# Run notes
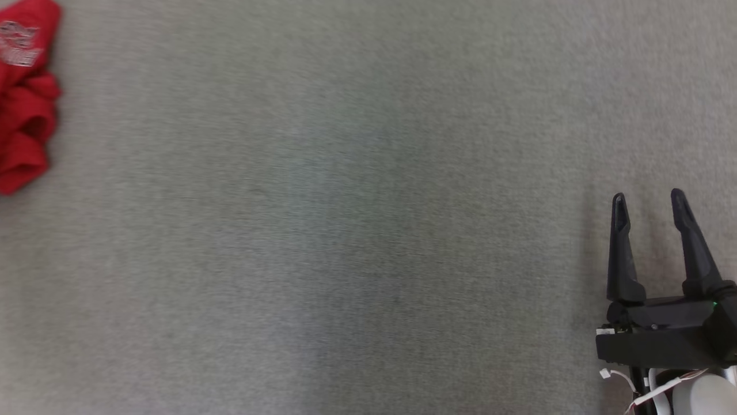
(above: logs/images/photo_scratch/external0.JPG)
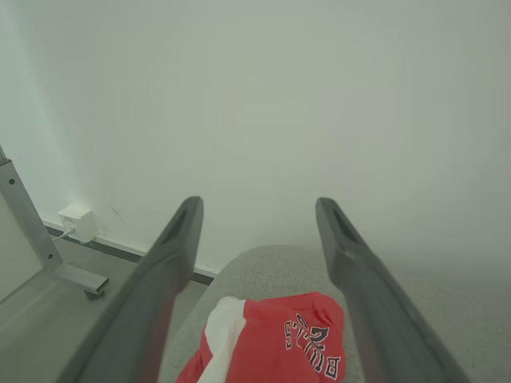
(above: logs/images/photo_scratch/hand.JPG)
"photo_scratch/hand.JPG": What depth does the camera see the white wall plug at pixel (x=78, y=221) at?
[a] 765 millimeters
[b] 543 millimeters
[a] 765 millimeters
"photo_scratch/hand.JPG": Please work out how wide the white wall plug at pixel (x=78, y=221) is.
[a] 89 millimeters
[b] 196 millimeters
[a] 89 millimeters
